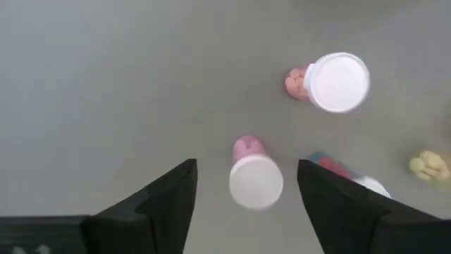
(1) How far do the fingertips need to slide left or right to match up with the pink bottle at <254, 176>, in mm?
Solution: right: 3
(2) How much should the hand move up or down, in its own frame, to line up with the pink bottle at <254, 176>, in mm?
Solution: down: 5
(3) For this image, determine the depth of the pink bottle at <254, 176>. (in mm)
Solution: 113
